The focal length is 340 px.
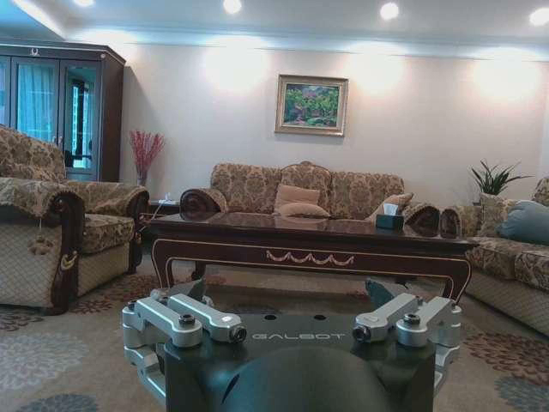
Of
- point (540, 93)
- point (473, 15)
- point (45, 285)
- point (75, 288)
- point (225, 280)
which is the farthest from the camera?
point (540, 93)

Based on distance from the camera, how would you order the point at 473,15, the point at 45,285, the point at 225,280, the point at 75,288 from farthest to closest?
the point at 473,15
the point at 225,280
the point at 75,288
the point at 45,285

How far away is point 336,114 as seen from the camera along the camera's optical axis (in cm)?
383.8

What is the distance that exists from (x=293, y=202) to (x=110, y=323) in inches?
76.10

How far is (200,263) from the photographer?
8.159 feet

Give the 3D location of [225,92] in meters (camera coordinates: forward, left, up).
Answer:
(3.894, 0.520, 1.350)

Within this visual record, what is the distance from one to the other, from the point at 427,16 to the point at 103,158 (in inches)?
147.05

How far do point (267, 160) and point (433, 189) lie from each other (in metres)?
1.941

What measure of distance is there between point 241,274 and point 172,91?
7.890ft

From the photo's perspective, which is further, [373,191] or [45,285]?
[373,191]

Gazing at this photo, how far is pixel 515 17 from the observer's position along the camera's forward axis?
3.372 meters

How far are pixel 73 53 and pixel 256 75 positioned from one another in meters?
1.954

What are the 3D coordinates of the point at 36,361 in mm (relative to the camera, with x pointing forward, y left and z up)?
(1276, 893, -587)

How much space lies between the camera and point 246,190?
141.70 inches

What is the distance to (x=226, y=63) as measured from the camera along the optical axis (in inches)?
152.76

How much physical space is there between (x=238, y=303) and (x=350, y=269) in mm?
741

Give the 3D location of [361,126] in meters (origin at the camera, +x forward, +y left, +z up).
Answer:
(3.844, -1.048, 0.939)

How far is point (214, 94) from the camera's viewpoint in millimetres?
3900

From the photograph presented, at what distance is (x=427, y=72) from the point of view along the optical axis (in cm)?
378.6

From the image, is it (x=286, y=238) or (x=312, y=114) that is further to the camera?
(x=312, y=114)

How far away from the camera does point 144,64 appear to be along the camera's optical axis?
3.922 metres

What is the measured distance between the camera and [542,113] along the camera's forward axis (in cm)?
374.4

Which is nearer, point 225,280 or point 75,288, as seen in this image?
point 75,288
